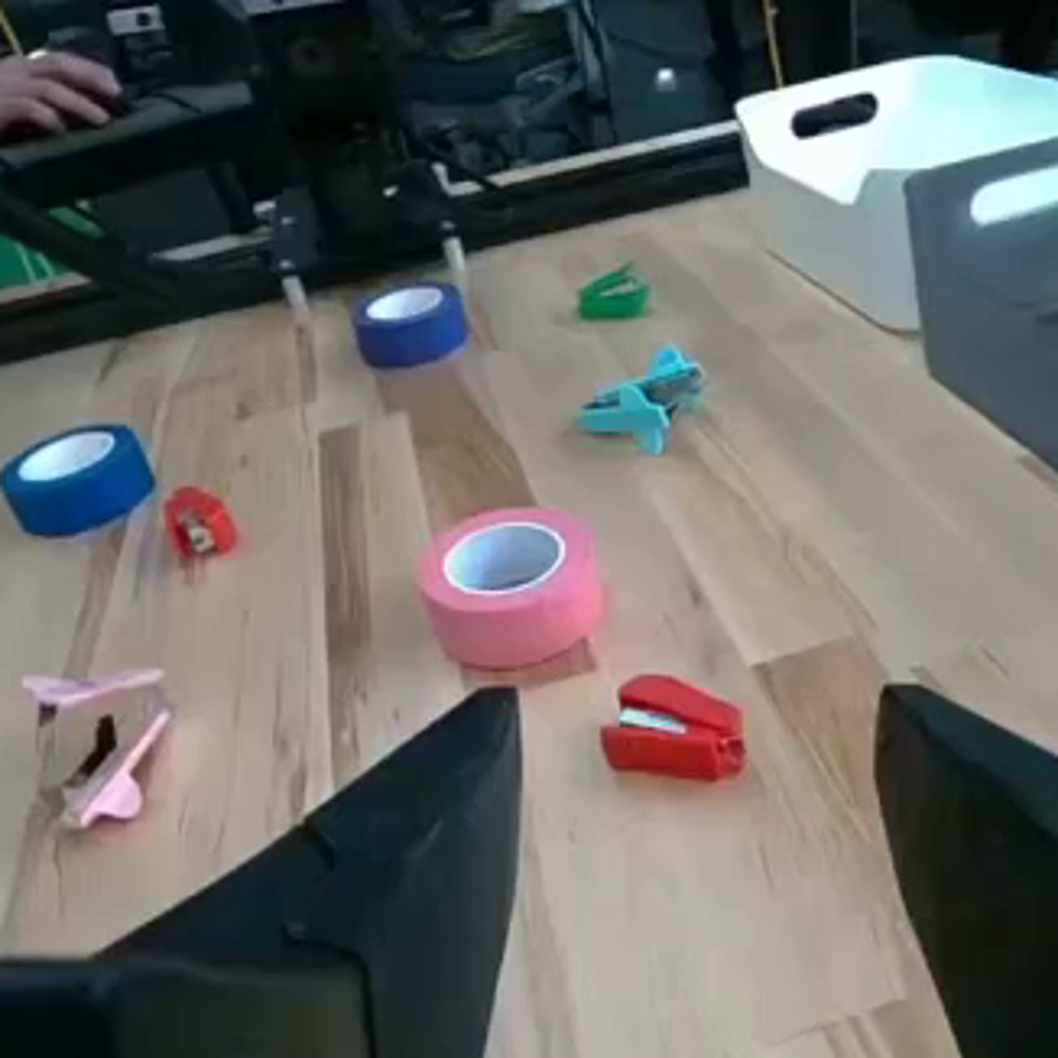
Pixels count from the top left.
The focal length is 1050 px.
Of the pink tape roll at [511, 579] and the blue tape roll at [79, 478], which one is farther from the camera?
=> blue tape roll
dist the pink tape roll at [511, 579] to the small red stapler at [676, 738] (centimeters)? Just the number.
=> 10.3
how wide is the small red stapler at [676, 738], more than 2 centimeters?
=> yes
